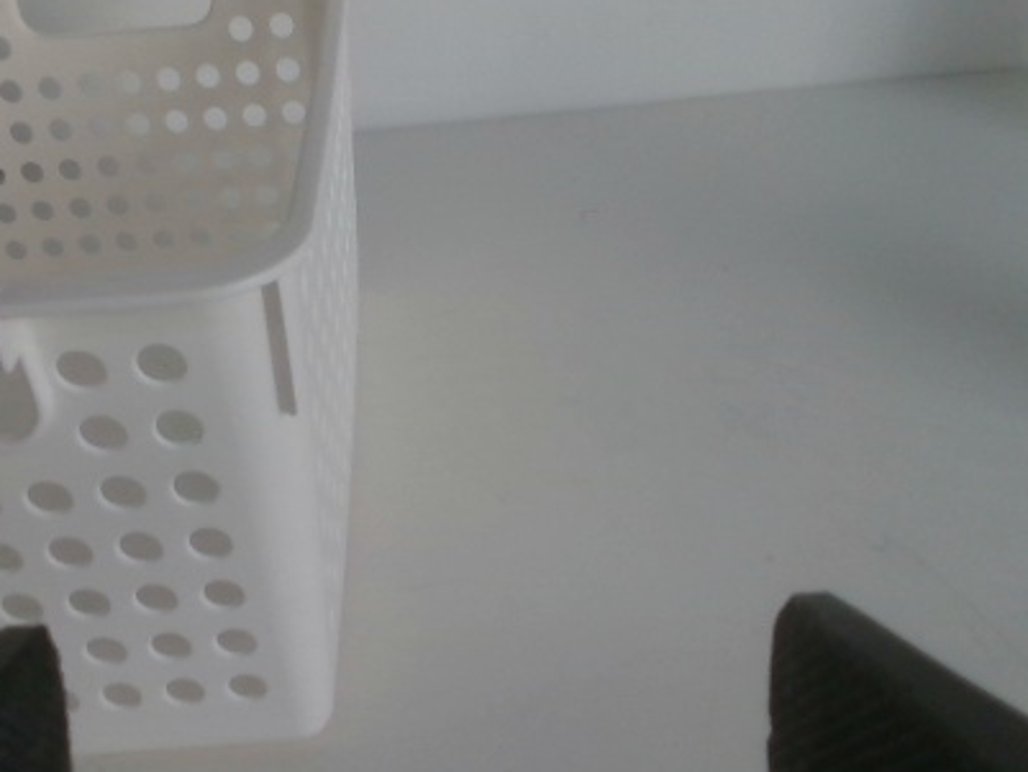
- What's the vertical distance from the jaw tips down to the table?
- approximately 14.4 centimeters
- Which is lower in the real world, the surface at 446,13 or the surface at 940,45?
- the surface at 940,45
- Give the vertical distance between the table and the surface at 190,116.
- approximately 7.6 centimeters
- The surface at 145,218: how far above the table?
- approximately 3.4 centimeters
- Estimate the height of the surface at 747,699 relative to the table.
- approximately 0.0 centimeters
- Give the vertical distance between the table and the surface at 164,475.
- approximately 9.6 centimeters
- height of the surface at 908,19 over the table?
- approximately 3.1 centimeters
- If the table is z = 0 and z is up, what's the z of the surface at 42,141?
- approximately 6.9 centimeters
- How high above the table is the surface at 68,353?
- approximately 12.7 centimeters
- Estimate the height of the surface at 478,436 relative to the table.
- approximately 0.0 centimeters
